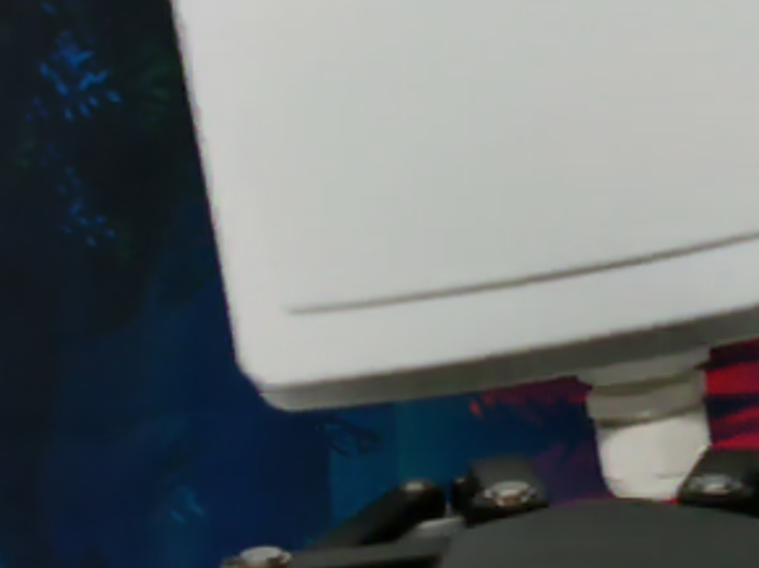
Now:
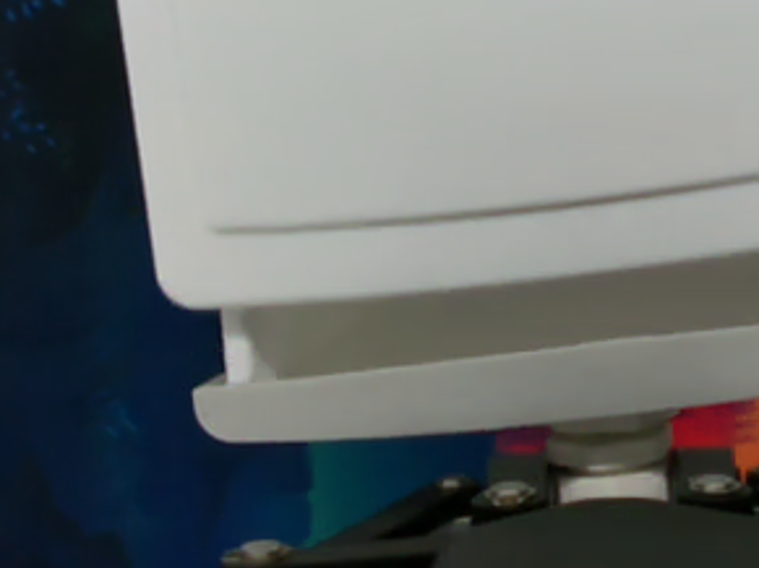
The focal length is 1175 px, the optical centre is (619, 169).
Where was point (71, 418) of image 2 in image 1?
[131, 505]
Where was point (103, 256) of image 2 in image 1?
[160, 345]
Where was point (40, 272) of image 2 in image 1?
[99, 362]
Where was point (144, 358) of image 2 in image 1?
[201, 443]
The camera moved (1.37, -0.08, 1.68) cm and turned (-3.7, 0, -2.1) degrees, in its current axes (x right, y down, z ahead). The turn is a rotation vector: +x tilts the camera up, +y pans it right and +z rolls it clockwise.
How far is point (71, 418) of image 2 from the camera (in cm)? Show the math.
Same point in image 1: (131, 505)
Lens distortion: small
Corrected for the turn = (131, 505) rotated by (3.7, 0, 2.1) degrees = (128, 407)
Parallax in x = 128 - 71 = 57 px
Pixels from centre = 128 - 619 = -491 px
Depth = (focal length * move right - pixels from centre * move ahead) / parallax = (1175 * 1.37 - (-491) * 1.68) / 57 = (1609.75 - (-824.88)) / 57 = 2434.63 / 57 = 42.7 cm
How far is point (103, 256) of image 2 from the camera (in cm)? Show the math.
Same point in image 1: (160, 345)
Lens distortion: small
Corrected for the turn = (160, 345) rotated by (3.7, 0, 2.1) degrees = (159, 251)
Parallax in x = 159 - 103 = 56 px
Pixels from centre = 159 - 619 = -460 px
Depth = (focal length * move right - pixels from centre * move ahead) / parallax = (1175 * 1.37 - (-460) * 1.68) / 56 = (1609.75 - (-772.8)) / 56 = 2382.55 / 56 = 42.5 cm
